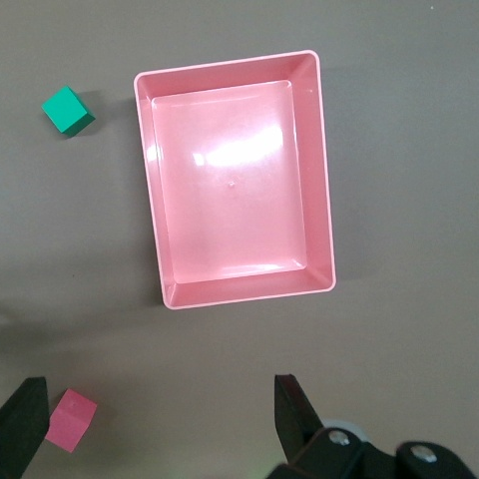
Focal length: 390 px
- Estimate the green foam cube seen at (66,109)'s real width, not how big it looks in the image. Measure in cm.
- ~5.2 cm
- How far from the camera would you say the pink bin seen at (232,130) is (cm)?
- ~60.3 cm
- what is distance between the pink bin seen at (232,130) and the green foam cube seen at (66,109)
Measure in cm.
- ~25.0 cm
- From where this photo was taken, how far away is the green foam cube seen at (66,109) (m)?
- ~0.555 m
